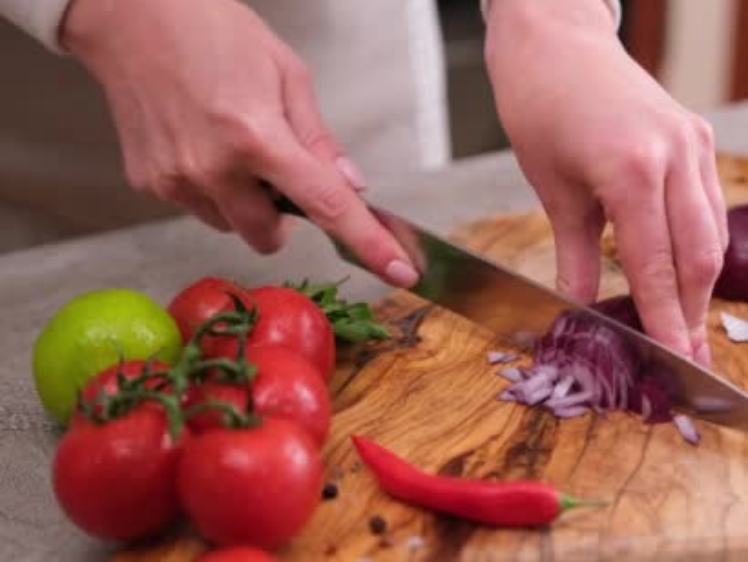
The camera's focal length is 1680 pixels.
[request] Give me the depth of the lime near (97,342).
[reply] 0.620 m
[request] From the camera, how far is the knife?
[reply] 0.665 m
[request] How far from the camera would you say the tomato near (250,482) is?
[reply] 0.548 m
[request] Give the depth of the red chili pepper near (466,491) relative to the camera.
[reply] 0.580 m
[request] How far does pixel (145,152) lie from the point of view of this shot?
[reply] 0.664 m
[request] When you look at this picture and think about how far things are from the camera, which would you say is nearer, pixel (577,409) or pixel (0,130)?
[reply] Pixel (577,409)
[request] Estimate the camera's range to pixel (187,453).
[reply] 0.557 m
